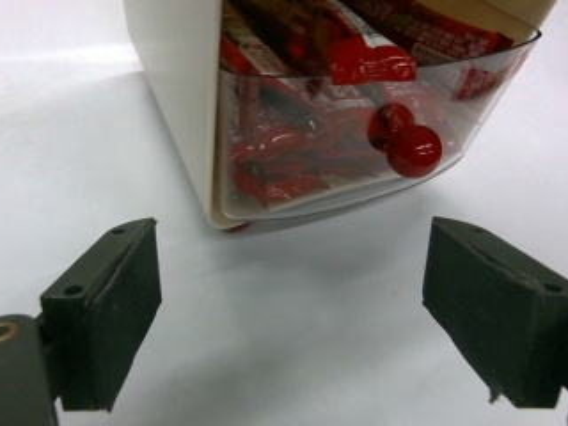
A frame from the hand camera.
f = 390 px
Question: How far is point (277, 276) from where the picture was taken in metres? Round it.
Answer: 0.16

Question: If you measured from the camera, would point (36, 59) or the red knob at (414, 149) be closer?
Answer: red knob at (414, 149)

Question: Estimate the distance from the camera to point (203, 325). [metres] Round it.
Answer: 0.14

Question: Where along the depth axis is point (339, 284), counting from the camera in metres? Round it.
Answer: 0.16

Question: What's the camera depth reading for point (114, 206) in metres? Round it.
Answer: 0.17

Question: So how far away from us is point (4, 94) in this picture in metres? Round it.
Answer: 0.21

Question: What's the z-distance of point (213, 364) from the camera in metres? Round it.
Answer: 0.13

